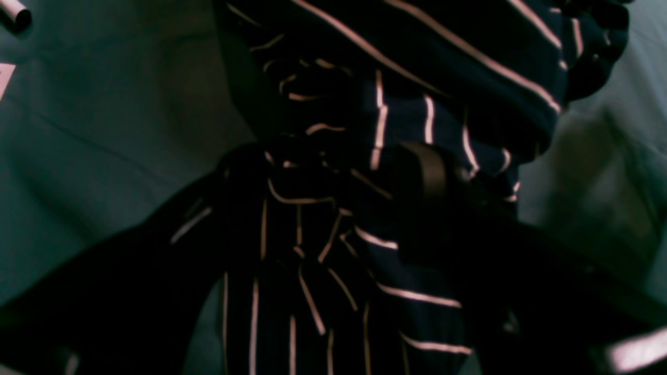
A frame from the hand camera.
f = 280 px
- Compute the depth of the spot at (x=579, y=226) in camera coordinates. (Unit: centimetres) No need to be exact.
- 21 centimetres
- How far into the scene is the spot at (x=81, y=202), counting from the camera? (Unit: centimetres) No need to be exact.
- 21 centimetres
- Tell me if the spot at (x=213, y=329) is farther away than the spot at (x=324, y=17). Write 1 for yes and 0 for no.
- 1
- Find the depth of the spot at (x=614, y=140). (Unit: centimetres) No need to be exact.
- 23 centimetres
